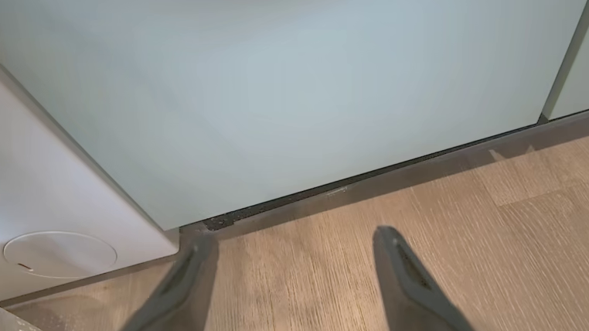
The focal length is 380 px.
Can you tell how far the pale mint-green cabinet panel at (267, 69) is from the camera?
~10.9in
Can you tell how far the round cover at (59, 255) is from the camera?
~15.9in
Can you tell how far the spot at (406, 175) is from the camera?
~19.2in
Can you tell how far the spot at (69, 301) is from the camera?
~18.4in
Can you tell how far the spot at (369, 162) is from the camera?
~15.2in
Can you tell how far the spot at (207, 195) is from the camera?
~14.7in
